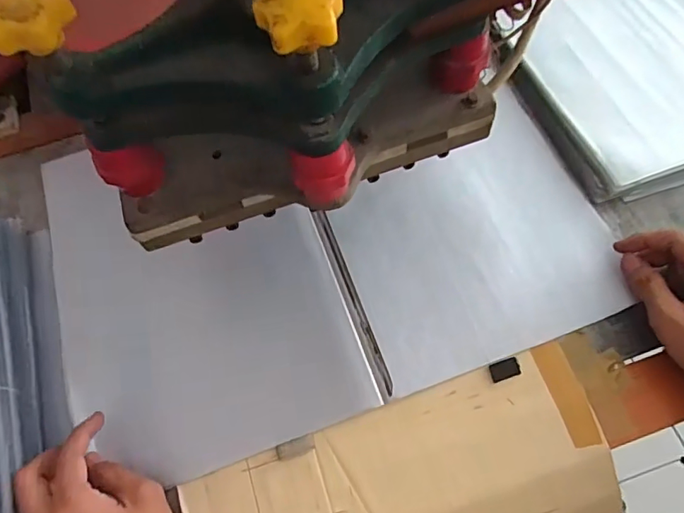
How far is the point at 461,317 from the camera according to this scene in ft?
1.30

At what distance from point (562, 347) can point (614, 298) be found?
58mm

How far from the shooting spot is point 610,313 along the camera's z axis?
0.39m

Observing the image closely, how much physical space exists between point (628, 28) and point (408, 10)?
1.134 feet

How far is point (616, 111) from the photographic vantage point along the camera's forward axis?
0.45 metres

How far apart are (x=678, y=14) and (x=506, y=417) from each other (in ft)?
1.41

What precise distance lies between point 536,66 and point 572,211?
0.514ft

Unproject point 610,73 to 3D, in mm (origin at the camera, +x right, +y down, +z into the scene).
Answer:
(255, -174, 467)

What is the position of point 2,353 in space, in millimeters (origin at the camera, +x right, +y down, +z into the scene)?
(-257, 73, 371)

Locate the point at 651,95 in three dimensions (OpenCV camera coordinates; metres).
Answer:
(0.286, -0.149, 0.454)

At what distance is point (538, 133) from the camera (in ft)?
1.53

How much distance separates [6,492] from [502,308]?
0.38 metres

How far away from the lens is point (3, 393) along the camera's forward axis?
1.163 feet

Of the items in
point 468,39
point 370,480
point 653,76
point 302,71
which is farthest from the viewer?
point 653,76

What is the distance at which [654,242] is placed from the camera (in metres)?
0.37

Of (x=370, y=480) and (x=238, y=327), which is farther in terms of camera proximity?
(x=238, y=327)

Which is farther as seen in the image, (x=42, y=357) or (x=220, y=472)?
(x=42, y=357)

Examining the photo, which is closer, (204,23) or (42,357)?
(204,23)

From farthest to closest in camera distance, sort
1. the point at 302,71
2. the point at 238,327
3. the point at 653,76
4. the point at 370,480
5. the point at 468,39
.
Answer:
1. the point at 653,76
2. the point at 238,327
3. the point at 370,480
4. the point at 468,39
5. the point at 302,71

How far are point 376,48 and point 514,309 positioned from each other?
0.783 feet

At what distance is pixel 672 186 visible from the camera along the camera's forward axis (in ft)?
1.41

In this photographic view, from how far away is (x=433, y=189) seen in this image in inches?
17.47

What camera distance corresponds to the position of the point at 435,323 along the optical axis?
39.5cm
